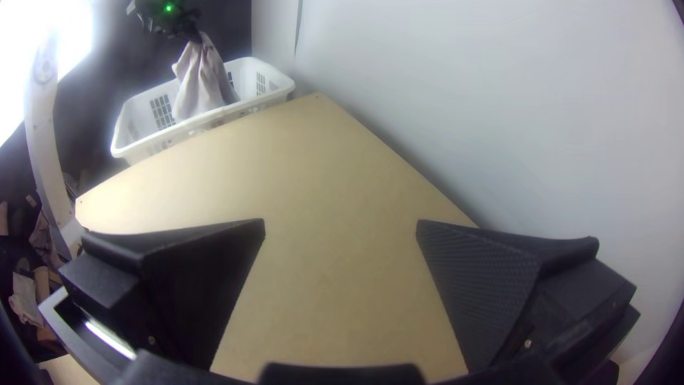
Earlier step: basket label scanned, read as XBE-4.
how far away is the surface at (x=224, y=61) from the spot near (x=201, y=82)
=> ~37.8 inches.
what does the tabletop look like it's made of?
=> Light wood or wood-like board
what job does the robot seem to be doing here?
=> It looks like another gripper is lifting a piece of fabric out of a white basket or lowering it in.
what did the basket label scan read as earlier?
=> The basket label read as XBE-4.
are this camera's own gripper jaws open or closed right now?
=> They're open, with nothing between them.
